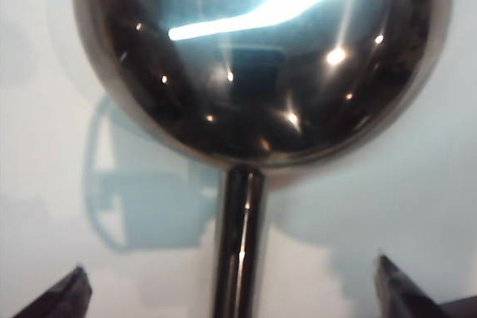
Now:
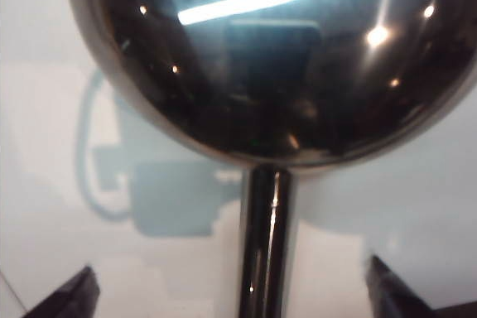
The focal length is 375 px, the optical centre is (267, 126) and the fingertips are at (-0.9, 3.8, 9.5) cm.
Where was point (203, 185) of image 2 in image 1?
[189, 201]
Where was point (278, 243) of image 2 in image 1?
[249, 245]
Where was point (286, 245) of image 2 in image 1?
[257, 247]
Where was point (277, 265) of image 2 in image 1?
[248, 267]
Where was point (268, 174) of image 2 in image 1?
[243, 175]
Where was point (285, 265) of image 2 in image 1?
[256, 267]
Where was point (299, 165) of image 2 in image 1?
[270, 166]
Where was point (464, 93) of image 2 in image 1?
[404, 108]
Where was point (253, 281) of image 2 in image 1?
[227, 284]
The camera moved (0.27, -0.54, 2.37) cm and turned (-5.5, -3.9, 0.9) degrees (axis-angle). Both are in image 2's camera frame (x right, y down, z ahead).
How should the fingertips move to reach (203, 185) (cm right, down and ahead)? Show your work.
Same point in image 1: (189, 201)
Lens distortion: small
Corrected for the turn = (189, 201) rotated by (5.5, 3.9, -0.9) degrees = (217, 164)
Parallax in y = 164 − 185 = -21 px
Pixels from centre = 164 − 126 = 38 px
Depth = (focal length × move down − pixels from centre × move ahead) ÷ parallax = (375 × (-0.54) − 38 × 2.37) ÷ (-21) = (-202.5 − 90.06) ÷ (-21) = -292.56 ÷ (-21) = 13.9 cm
Right of the camera = (x − centre x) × depth ÷ focal length = (203 − 267) × 13.9 ÷ 375 = -2.4 cm
Down from the camera = (y − centre y) × depth ÷ focal length = (185 − 126) × 13.9 ÷ 375 = 2.2 cm
Offset = (right, down, depth) − fingertips = (-2.4, 2.2, 13.9) − (-0.9, 3.8, 9.5) = (-1.5, -1.6, 4.4) cm
Between the fingers? no
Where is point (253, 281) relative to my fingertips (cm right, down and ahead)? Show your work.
Same point in image 1: (227, 284)
Lens distortion: small
Corrected for the turn = (227, 284) rotated by (5.5, 3.9, -0.9) degrees = (256, 243)
Parallax in y = 243 − 281 = -38 px
Pixels from centre = 243 − 126 = 117 px
Depth = (focal length × move down − pixels from centre × move ahead) ÷ parallax = (375 × (-0.54) − 117 × 2.37) ÷ (-38) = (-202.5 − 277.29) ÷ (-38) = -479.79 ÷ (-38) = 12.6 cm
Right of the camera = (x − centre x) × depth ÷ focal length = (253 − 267) × 12.6 ÷ 375 = -0.5 cm
Down from the camera = (y − centre y) × depth ÷ focal length = (281 − 126) × 12.6 ÷ 375 = 5.2 cm
Offset = (right, down, depth) − fingertips = (-0.5, 5.2, 12.6) − (-0.9, 3.8, 9.5) = (0.4, 1.4, 3.1) cm
Between the fingers? no
